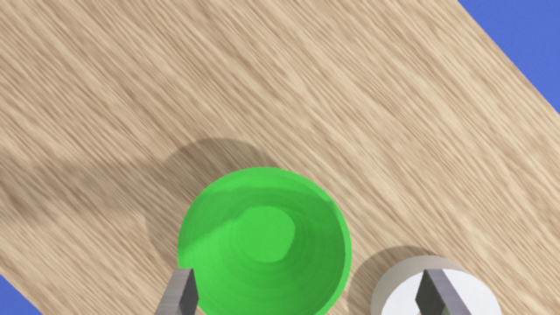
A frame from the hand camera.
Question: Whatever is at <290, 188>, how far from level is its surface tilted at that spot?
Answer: 51 degrees

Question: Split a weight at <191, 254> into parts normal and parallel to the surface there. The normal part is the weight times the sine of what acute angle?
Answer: 37 degrees

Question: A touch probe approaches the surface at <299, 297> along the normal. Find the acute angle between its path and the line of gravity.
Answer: 50 degrees

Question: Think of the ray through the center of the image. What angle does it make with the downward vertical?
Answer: 5 degrees

